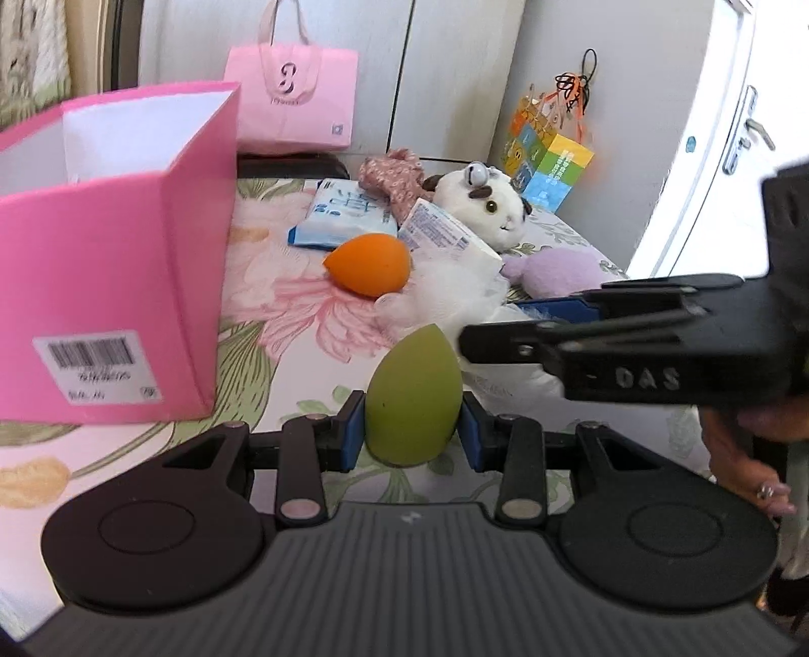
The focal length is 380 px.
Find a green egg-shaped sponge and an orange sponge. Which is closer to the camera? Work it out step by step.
Green egg-shaped sponge: at (412, 394), depth ≈ 12.5 cm
Orange sponge: at (369, 271), depth ≈ 22.3 cm
Comparison: 12.5 < 22.3
Closer: green egg-shaped sponge
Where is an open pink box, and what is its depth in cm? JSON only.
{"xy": [117, 283], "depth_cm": 9.0}
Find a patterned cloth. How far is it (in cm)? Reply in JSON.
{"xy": [395, 175], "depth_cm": 29.5}
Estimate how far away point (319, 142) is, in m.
0.780
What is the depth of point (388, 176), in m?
0.292
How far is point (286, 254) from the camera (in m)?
0.262
